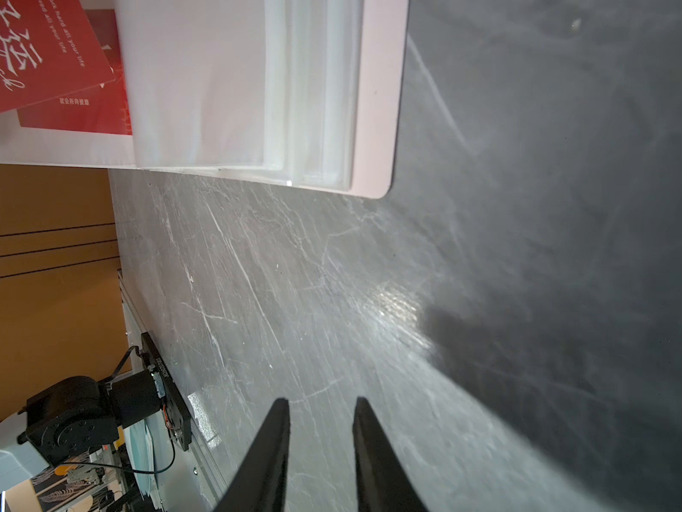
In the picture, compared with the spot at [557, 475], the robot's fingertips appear higher.
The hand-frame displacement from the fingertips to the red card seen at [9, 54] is 22 cm to the left, 11 cm up and 18 cm forward.
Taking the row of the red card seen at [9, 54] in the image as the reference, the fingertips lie below it.
